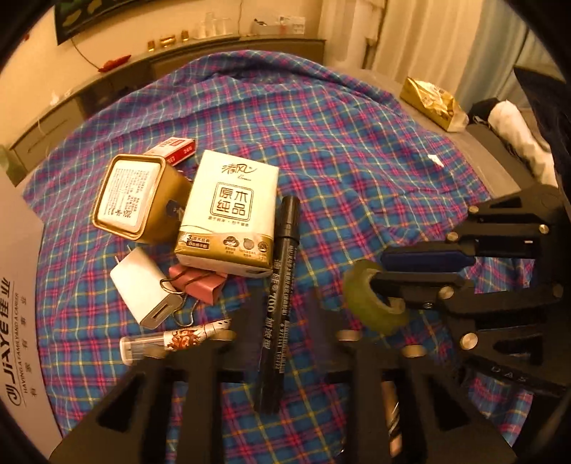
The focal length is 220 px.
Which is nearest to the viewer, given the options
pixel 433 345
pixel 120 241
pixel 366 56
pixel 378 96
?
pixel 433 345

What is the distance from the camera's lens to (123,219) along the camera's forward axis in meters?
0.094

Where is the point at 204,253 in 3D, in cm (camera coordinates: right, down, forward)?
(-4.0, 0.9, 10.7)

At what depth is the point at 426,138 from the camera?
0.232 meters

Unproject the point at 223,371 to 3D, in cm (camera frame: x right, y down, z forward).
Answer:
(-2.0, 4.5, 6.2)

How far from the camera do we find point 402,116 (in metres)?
0.265

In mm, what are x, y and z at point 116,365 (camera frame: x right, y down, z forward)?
(-106, 82, 92)

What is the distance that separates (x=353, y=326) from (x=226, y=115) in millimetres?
253

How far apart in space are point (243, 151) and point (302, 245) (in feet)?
0.329

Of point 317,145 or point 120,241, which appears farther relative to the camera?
point 317,145

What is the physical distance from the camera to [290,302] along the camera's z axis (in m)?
0.113

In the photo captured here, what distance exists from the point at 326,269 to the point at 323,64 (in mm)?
1775

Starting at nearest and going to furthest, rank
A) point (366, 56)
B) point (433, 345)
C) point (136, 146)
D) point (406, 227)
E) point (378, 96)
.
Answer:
1. point (433, 345)
2. point (406, 227)
3. point (136, 146)
4. point (378, 96)
5. point (366, 56)

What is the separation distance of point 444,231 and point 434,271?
0.248 feet

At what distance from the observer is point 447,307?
0.075 meters

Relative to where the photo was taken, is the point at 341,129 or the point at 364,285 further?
the point at 341,129

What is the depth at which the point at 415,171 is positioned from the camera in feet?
0.670

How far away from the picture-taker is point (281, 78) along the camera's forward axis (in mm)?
275

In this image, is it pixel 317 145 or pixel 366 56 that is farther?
pixel 366 56

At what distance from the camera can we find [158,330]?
0.366 feet

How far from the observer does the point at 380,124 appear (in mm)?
208

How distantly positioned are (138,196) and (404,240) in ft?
0.546

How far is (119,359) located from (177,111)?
30.4 centimetres
